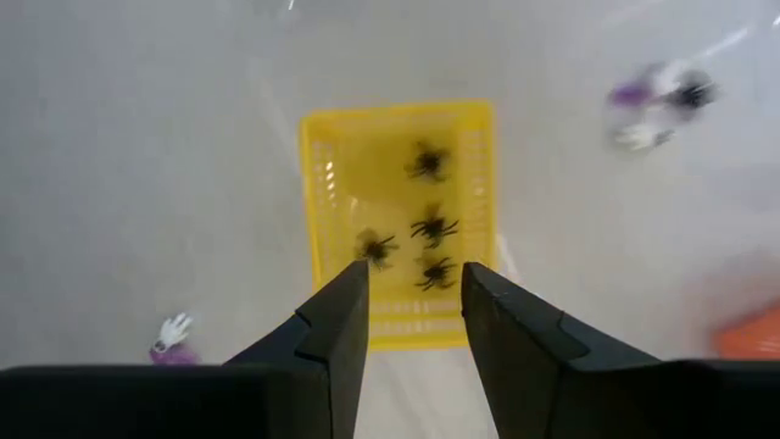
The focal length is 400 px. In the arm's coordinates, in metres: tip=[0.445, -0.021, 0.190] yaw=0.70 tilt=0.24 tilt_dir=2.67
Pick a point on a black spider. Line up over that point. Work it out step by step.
Black spider: pixel (432, 227)
Spot straight below the gripper: (425, 210)
Gap right in the picture ≈ 0.005 m
Gap up in the picture ≈ -0.013 m
Picture right, in the arm's axes = (cos(yaw), sin(yaw)) = (cos(0.70), sin(0.70)) = (0.765, 0.644)
Picture up, in the arm's axes = (-sin(yaw), cos(yaw)) = (-0.644, 0.765)
Move = gap right × picture right + gap up × picture up = 0.005 × (0.765, 0.644) + (-0.013) × (-0.644, 0.765) = (0.012, -0.007) m
Goal = tip + move = (0.445, -0.021) + (0.012, -0.007) = (0.457, -0.028) m
Length of the move = √(0.012² + (-0.007)²) = 0.014 m
Lined up before moving (within 0.02 m)? 0.014 < 0.02, so yes
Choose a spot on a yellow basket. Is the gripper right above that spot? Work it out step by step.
Yellow basket: pixel (378, 188)
Spot straight below the gripper: (425, 210)
Gap right in the picture ≈ -0.034 m
Gap up in the picture ≈ 0.016 m
Picture right, in the arm's axes = (cos(yaw), sin(yaw)) = (cos(0.70), sin(0.70)) = (0.765, 0.644)
Picture up, in the arm's axes = (-sin(yaw), cos(yaw)) = (-0.644, 0.765)
Move = gap right × picture right + gap up × picture up = -0.034 × (0.765, 0.644) + 0.016 × (-0.644, 0.765) = (-0.036, -0.010) m
Goal = tip + move = (0.445, -0.021) + (-0.036, -0.010) = (0.409, -0.031) m
Length of the move = √((-0.036)² + (-0.010)²) = 0.037 m
Lined up (within 0.02 m)? 0.037 ≥ 0.02, so no
